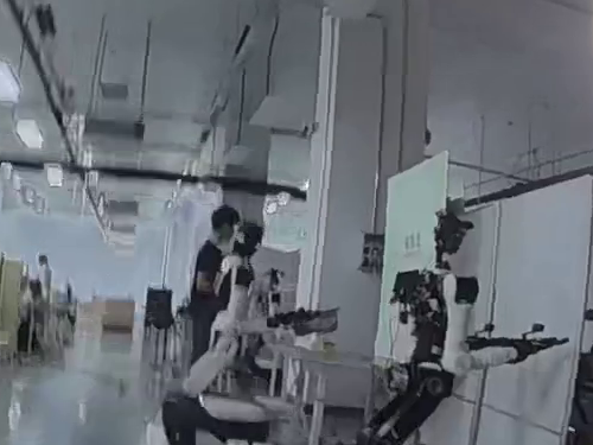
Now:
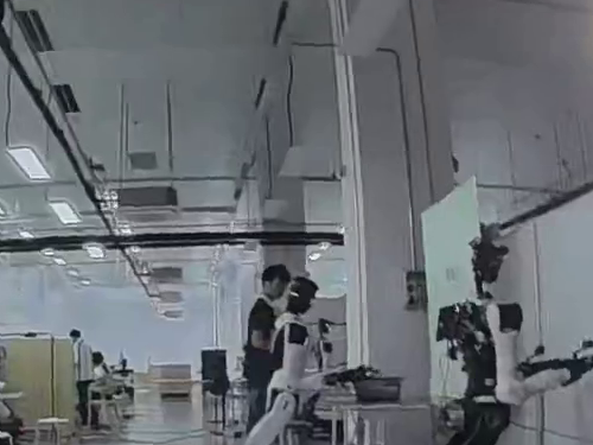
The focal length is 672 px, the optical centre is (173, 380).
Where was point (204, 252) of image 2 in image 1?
[163, 189]
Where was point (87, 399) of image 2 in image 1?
[28, 322]
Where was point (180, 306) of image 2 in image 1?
[132, 240]
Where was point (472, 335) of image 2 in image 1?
[426, 302]
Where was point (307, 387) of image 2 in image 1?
[250, 332]
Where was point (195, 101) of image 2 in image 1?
[175, 39]
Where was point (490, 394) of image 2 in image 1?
[436, 362]
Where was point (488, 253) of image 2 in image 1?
[452, 225]
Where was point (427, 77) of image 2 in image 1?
[412, 48]
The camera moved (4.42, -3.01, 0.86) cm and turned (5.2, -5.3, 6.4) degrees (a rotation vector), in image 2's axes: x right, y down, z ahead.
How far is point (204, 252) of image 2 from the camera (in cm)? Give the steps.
In image 1: (163, 189)
Lens distortion: small
With the camera's turn undone = (163, 189) rotated by (-5.2, 5.3, -6.4) degrees = (207, 252)
Disparity in x = 207 - 204 = 3 px, too small to triangulate
Depth ≈ 772.8 cm
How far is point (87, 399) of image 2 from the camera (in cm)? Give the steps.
In image 1: (28, 322)
Lens distortion: small
With the camera's turn undone = (28, 322) rotated by (-5.2, 5.3, -6.4) degrees = (90, 396)
Disparity in x = 90 - 87 = 3 px, too small to triangulate
Depth ≈ 738.0 cm
